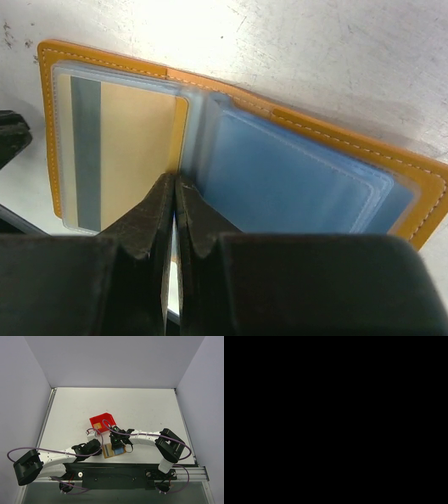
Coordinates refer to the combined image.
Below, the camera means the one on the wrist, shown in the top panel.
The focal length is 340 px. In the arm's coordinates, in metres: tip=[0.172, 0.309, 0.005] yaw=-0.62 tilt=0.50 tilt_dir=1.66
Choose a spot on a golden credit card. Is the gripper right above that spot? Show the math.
Golden credit card: at (133, 154)
Spot straight below the gripper: (177, 175)
Offset right in the image ≈ -0.017 m
Offset up in the image ≈ 0.012 m
Image right, in the arm's axes = (cos(yaw), sin(yaw)) = (cos(-0.62), sin(-0.62)) = (0.814, -0.581)
Image up, in the arm's axes = (-sin(yaw), cos(yaw)) = (0.581, 0.814)
Move = offset right · image right + offset up · image up = -0.017 · (0.814, -0.581) + 0.012 · (0.581, 0.814) = (-0.007, 0.020) m
Target = tip + move = (0.172, 0.309) + (-0.007, 0.020) = (0.165, 0.329) m
Length of the move = √((-0.007)² + 0.020²) = 0.021 m
Lined up (within 0.02 m)? 0.021 ≥ 0.02, so no
